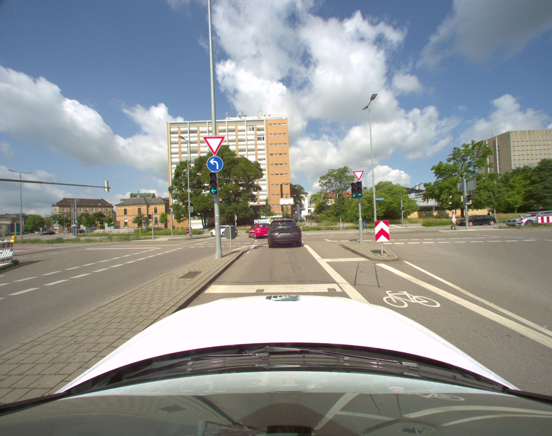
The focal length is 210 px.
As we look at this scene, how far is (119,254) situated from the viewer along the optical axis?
1167 cm

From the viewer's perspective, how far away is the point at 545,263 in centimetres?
608

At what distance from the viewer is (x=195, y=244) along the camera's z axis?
15069mm

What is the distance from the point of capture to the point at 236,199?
4935 centimetres

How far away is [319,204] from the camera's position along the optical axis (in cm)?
6981

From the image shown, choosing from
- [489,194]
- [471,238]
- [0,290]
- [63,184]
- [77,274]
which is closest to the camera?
[0,290]

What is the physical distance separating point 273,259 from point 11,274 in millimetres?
9803

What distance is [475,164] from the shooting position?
39.7 m

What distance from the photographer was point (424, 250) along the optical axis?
28.6 ft

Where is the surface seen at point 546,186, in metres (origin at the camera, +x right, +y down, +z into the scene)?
(51.03, -5.72, 39.54)

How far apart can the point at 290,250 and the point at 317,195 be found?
6424 cm

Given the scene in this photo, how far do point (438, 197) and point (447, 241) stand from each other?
39.3 meters

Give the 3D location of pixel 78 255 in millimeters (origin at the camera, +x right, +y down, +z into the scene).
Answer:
(-12310, 2319, 12654)

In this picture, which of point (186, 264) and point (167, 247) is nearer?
point (186, 264)

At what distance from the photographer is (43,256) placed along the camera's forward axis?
1323cm

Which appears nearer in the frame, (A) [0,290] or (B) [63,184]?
(A) [0,290]

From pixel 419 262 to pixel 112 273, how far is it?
9791 mm

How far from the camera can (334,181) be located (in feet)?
207

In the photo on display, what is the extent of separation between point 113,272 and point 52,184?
16777 millimetres

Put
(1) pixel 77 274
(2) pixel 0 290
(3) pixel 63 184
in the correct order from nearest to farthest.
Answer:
1. (2) pixel 0 290
2. (1) pixel 77 274
3. (3) pixel 63 184

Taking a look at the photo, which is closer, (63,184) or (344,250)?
(344,250)

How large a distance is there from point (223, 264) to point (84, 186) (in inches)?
810

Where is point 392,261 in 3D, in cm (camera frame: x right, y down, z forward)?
(379, 147, 693)
